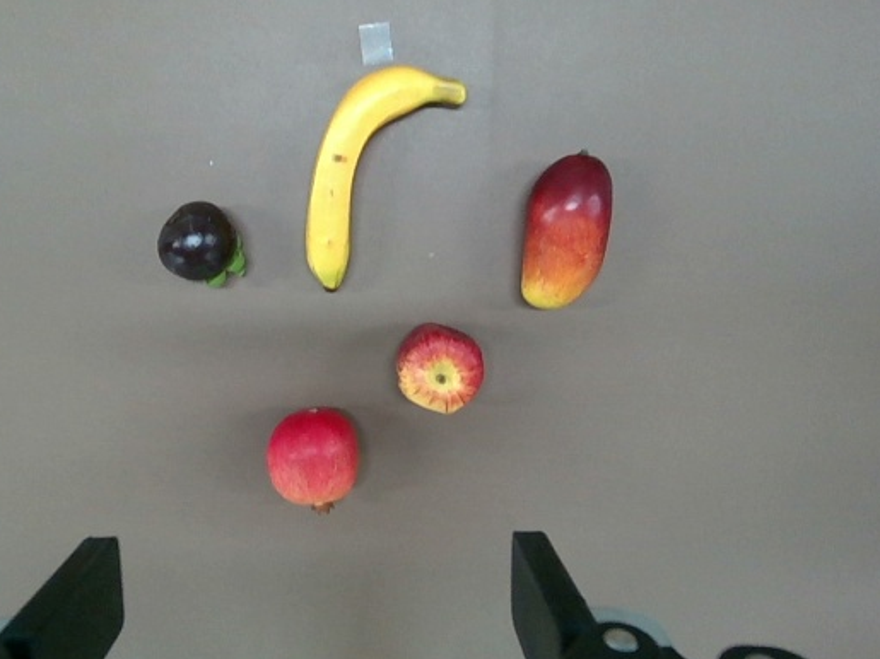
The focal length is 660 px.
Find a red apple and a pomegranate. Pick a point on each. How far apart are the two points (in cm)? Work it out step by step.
Red apple: pixel (438, 361), depth ~ 50.3 cm
Pomegranate: pixel (313, 454), depth ~ 52.0 cm
Gap in the image plane ~ 12.2 cm
Depth gap = 52.0 - 50.3 = 1.7 cm
Total distance = sqrt(gap in the image plane**2 + depth gap**2) = sqrt(12.2**2 + 1.7**2) = 12.3 cm
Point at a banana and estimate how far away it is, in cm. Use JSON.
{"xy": [393, 91], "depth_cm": 49.5}
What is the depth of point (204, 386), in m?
0.580
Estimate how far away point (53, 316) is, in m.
0.572
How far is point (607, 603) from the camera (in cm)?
60.7
